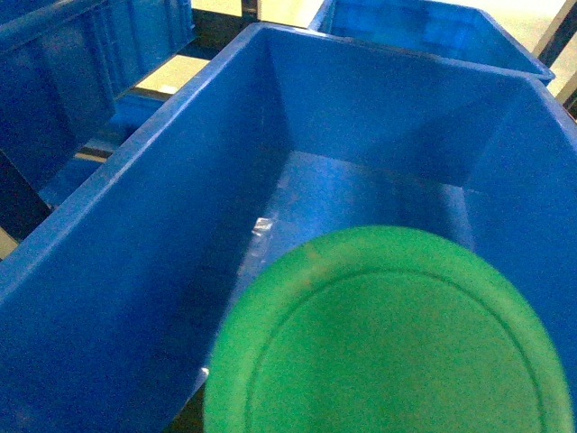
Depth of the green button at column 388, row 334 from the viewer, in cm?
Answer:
7.2 centimetres.
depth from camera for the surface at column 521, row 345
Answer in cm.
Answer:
7.2 centimetres.
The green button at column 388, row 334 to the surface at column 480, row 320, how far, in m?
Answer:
0.019 metres.
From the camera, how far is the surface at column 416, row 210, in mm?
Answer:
495 millimetres.
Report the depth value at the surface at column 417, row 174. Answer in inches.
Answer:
21.4 inches.
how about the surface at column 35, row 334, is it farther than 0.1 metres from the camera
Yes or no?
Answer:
Yes.
